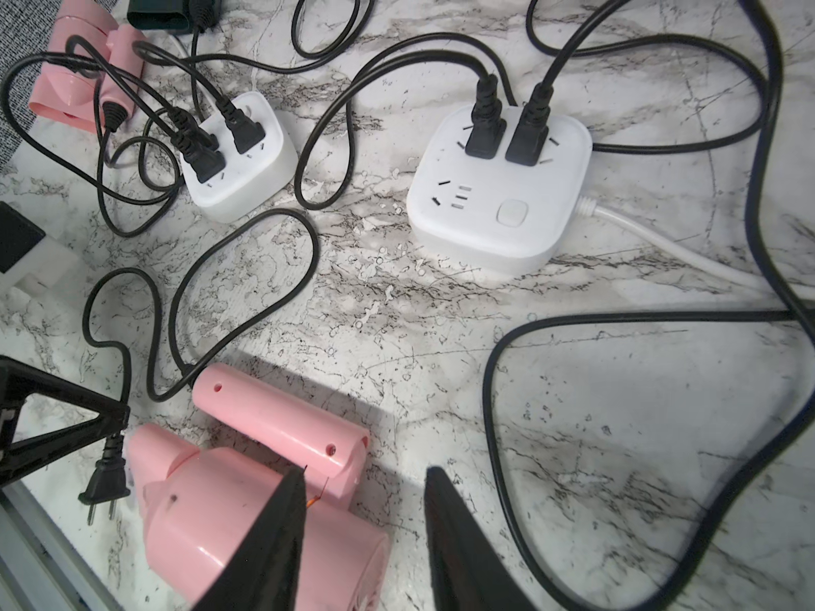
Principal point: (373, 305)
Question: Using the camera's axis convention (x right, y down, z forward), give the vector in millimeters that goes from the gripper's fingertips to the black plug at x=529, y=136.
Answer: 95, -137, 104

Question: Please provide the x, y, z coordinates, in millimeters, of the pink blow dryer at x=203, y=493 in a frame centered at the closed fingertips of the gripper and aligned with the camera (x right, y down, z forward).
Answer: -87, 47, 86

